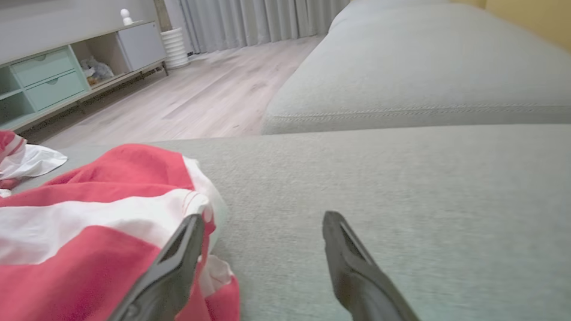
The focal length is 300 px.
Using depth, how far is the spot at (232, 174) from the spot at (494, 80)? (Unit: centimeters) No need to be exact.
43 centimeters
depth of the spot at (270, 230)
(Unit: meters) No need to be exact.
0.19 meters
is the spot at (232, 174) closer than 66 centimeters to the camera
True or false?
true
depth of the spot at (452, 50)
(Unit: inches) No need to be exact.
24 inches
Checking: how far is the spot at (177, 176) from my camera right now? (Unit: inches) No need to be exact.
6 inches
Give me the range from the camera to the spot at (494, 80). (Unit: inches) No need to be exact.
19 inches
